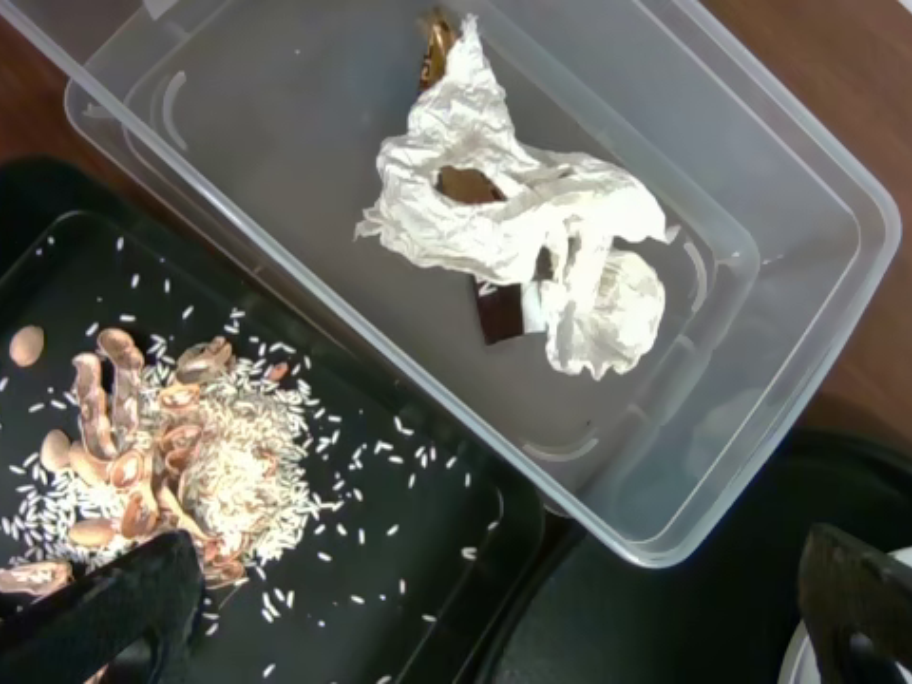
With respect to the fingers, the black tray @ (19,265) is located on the left.
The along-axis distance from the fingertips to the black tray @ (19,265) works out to 7.4 inches.
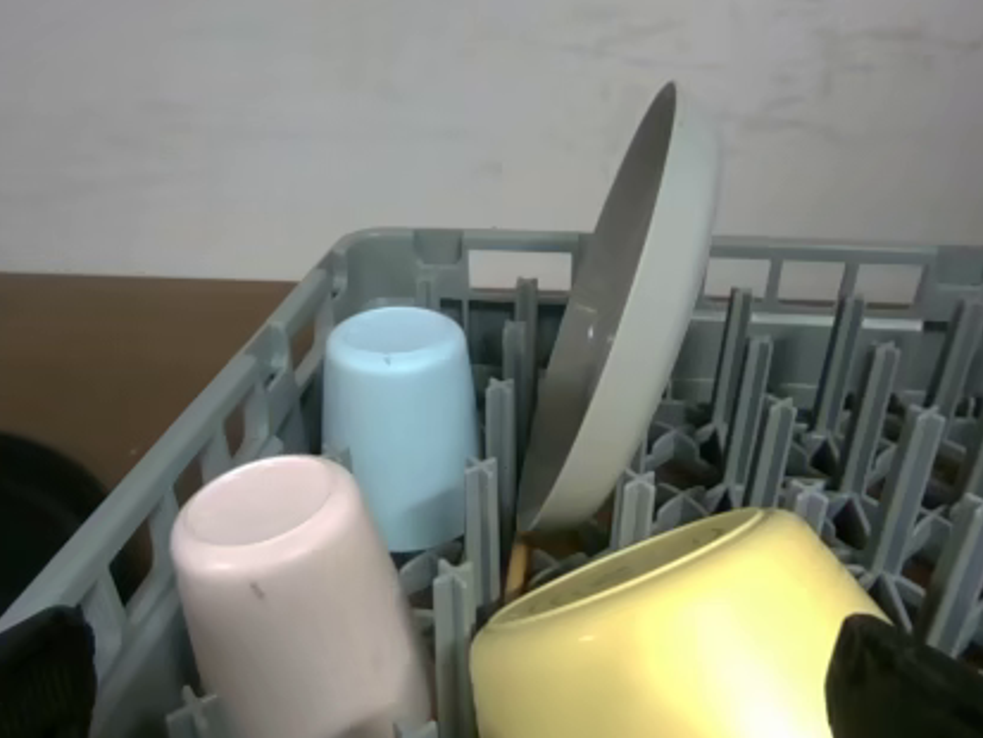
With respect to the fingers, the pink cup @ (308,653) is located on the left.
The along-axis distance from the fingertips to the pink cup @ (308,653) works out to 3.6 inches.
